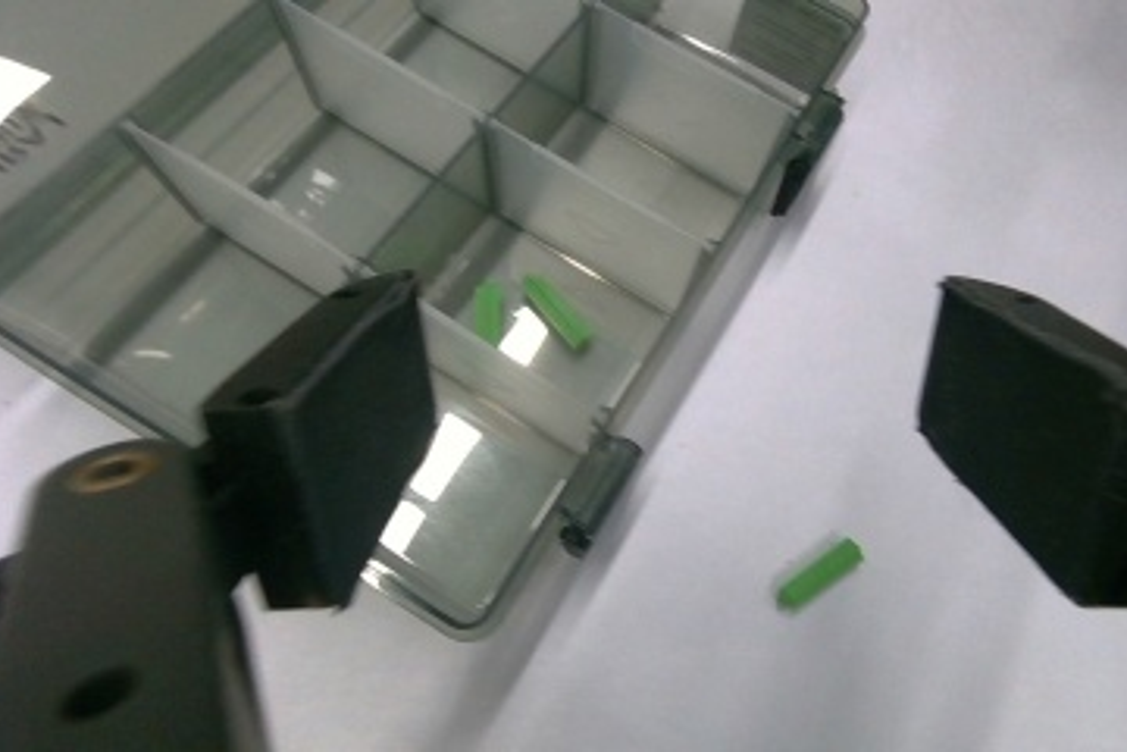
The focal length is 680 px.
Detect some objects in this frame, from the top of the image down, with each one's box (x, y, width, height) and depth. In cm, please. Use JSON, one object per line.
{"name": "green plastic stick", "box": [523, 276, 69, 75], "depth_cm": 18.9}
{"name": "green plastic stick", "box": [473, 282, 31, 63], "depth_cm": 18.7}
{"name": "green plastic stick", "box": [776, 539, 88, 72], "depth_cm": 17.3}

